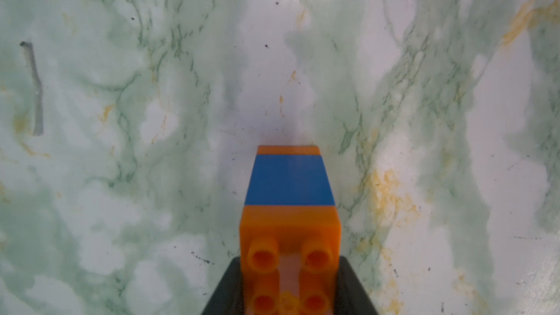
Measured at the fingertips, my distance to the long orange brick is 1.2 inches.
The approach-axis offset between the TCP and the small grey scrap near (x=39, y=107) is 1.9 inches.
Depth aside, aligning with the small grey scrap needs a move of 4.5 inches left and 1.6 inches up.
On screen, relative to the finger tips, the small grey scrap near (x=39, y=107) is higher.
